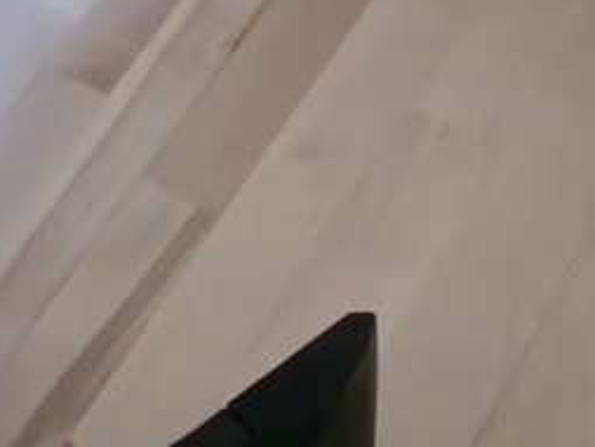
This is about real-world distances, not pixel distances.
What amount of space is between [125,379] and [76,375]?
0.077ft

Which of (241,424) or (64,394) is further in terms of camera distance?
(64,394)

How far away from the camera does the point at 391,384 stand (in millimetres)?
280

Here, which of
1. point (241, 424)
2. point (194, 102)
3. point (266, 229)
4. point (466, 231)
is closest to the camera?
point (241, 424)

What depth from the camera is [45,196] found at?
37.5 cm

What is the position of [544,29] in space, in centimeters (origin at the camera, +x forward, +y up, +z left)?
(31.4, 8.3, -10.6)

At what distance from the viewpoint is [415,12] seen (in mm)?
341

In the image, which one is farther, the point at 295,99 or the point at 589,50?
the point at 295,99

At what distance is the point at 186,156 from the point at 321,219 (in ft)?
0.248

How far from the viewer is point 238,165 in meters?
0.343

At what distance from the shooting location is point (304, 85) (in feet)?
1.142

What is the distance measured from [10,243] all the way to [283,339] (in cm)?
14.7

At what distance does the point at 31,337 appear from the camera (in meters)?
0.347

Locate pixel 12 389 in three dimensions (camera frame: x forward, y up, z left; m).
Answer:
(0.340, -0.069, 0.116)

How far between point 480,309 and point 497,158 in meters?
0.063

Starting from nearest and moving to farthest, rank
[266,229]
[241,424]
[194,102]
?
[241,424] → [266,229] → [194,102]

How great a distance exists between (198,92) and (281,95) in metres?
0.042

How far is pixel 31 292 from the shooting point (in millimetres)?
357

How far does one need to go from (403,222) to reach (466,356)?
0.061 m

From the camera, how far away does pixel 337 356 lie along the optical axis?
0.089 m

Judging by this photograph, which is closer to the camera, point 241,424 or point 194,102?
point 241,424

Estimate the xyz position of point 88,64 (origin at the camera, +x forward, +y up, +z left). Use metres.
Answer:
(0.401, 0.080, 0.102)

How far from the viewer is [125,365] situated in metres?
0.324
